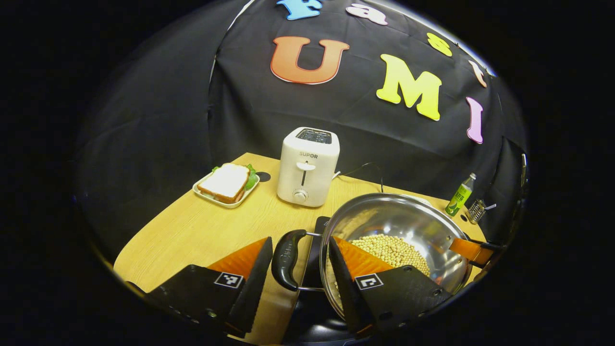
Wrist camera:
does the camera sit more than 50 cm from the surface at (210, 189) No.
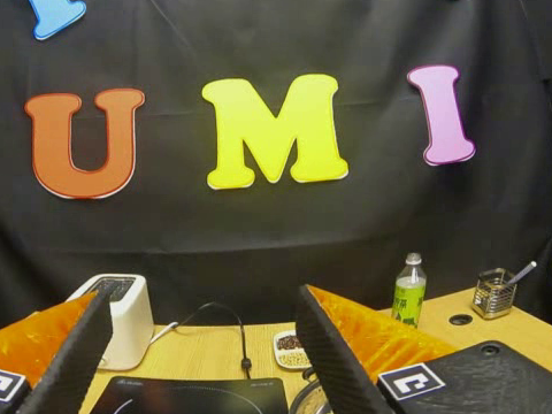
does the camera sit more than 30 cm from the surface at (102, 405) Yes.
